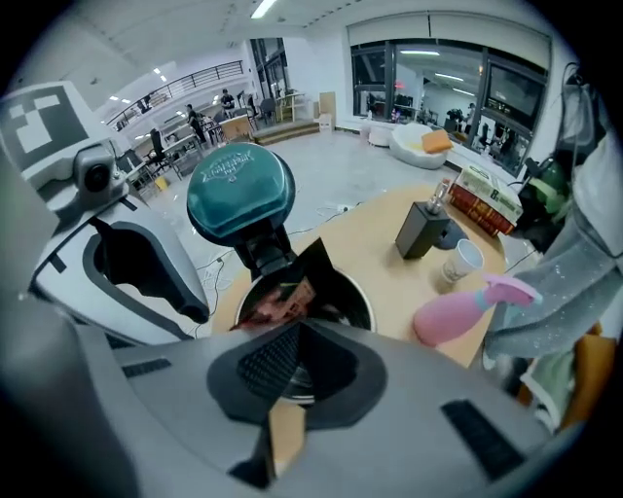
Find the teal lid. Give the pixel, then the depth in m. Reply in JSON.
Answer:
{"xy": [239, 199], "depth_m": 0.094}

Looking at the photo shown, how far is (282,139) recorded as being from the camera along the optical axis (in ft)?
9.482

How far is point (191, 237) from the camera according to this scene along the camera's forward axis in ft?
4.192

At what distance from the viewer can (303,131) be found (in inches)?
116.50

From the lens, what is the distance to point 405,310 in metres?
0.252

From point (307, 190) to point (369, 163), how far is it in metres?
1.032

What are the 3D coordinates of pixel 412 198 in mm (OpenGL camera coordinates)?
(405, 188, -464)

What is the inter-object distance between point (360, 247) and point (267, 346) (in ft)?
1.098

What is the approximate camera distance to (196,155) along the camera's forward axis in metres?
2.612

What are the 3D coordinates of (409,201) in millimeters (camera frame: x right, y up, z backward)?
(381, 171, -453)

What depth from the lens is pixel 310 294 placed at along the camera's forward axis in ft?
0.378

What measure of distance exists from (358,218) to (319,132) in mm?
3811

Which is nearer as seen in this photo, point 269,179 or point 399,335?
point 269,179

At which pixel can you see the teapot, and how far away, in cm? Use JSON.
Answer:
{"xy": [362, 299], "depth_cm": 10.9}

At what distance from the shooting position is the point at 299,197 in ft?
4.472

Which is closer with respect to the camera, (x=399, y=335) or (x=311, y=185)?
(x=399, y=335)

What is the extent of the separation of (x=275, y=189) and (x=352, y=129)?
3.926 m

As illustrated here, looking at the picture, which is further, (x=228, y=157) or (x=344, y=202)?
(x=344, y=202)

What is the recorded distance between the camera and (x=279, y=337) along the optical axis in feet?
0.264
